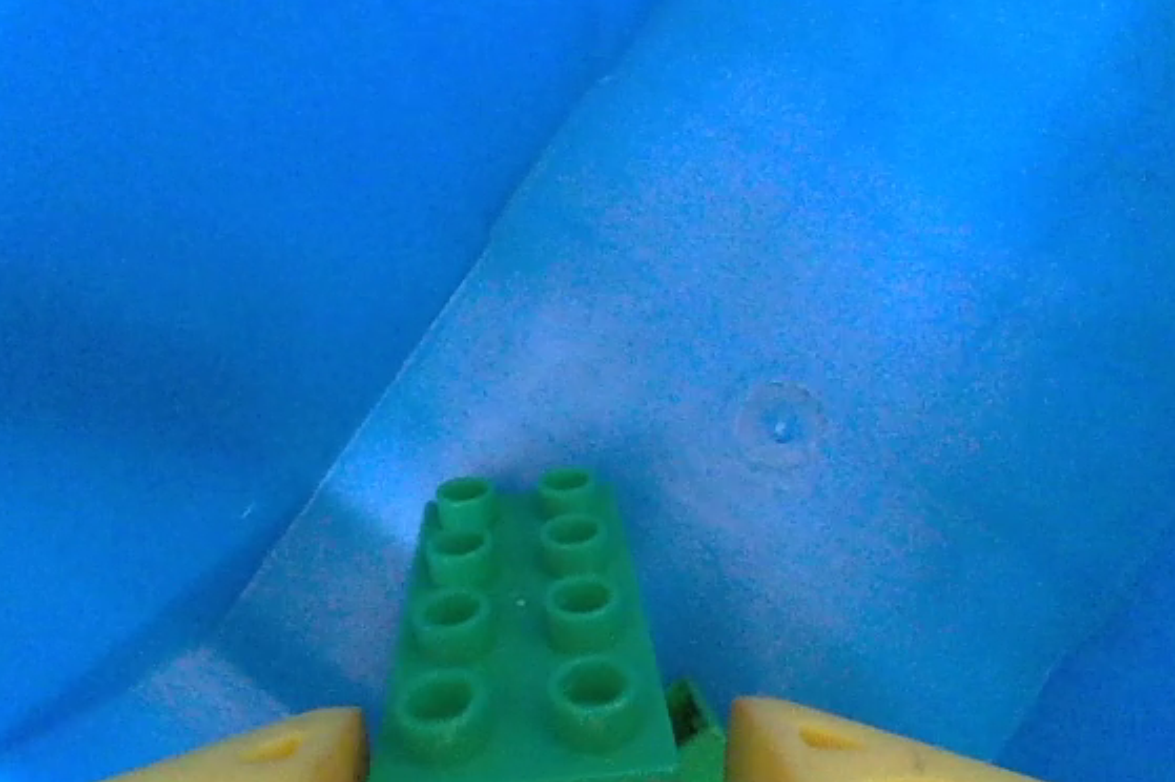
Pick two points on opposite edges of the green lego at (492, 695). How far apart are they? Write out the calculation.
Actual size ≈ 2.9 cm
Opposite edges: (389, 705), (659, 681)
Apparent size = √((659 − 389)² + (705 − 681)²) = 271 px
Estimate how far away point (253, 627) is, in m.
0.15
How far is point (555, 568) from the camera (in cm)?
11.3
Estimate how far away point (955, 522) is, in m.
0.14
